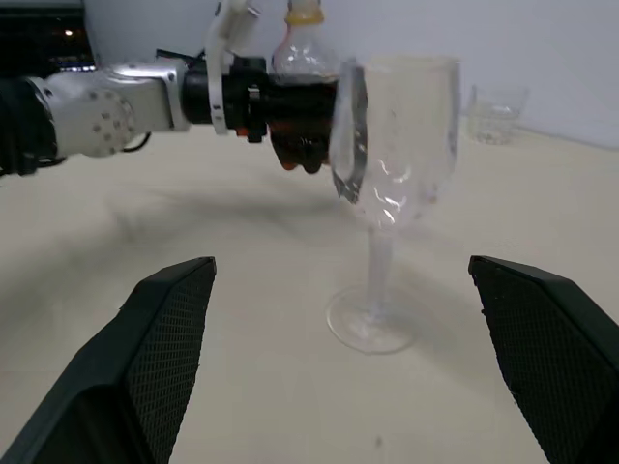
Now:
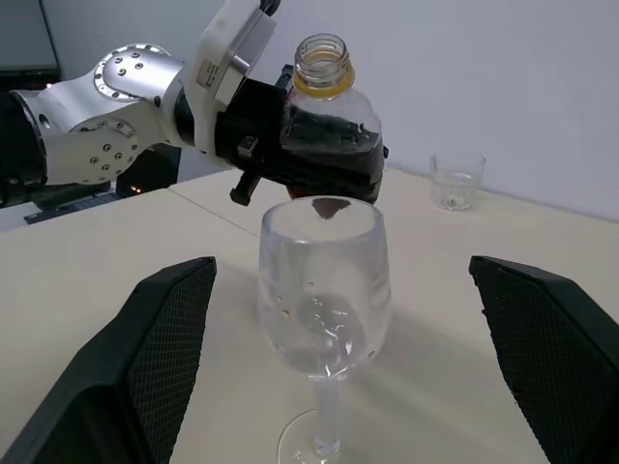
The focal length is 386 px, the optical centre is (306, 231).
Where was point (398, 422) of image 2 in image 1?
[439, 318]
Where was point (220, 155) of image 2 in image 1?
moved
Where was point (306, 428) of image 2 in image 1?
[351, 319]
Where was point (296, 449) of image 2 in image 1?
[343, 335]
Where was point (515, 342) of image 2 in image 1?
on the gripper
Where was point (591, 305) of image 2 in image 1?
on the gripper
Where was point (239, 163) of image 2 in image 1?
moved
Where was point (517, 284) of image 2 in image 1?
on the gripper
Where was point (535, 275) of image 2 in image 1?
on the gripper
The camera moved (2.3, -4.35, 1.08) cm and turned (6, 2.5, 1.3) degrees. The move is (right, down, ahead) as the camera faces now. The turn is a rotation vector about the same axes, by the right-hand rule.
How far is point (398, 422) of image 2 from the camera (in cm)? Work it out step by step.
In image 1: (439, 318)
Lens distortion: small
With the camera's turn undone = (439, 318) rotated by (-6, -2.5, -1.3) degrees = (426, 357)
Disparity in y = 357 - 422 = -65 px
Pixels from centre = 357 - 231 = 126 px
Depth = (focal length · move down - pixels from centre · move ahead) / disparity = (386 · (-4.35) - 126 · 1.08) / (-65) = (-1679.1 - 136.08) / (-65) = -1815.18 / (-65) = 27.9 cm
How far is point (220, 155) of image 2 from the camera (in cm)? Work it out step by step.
In image 1: it moved, so can't triangulate
Depth ≈ 25.6 cm
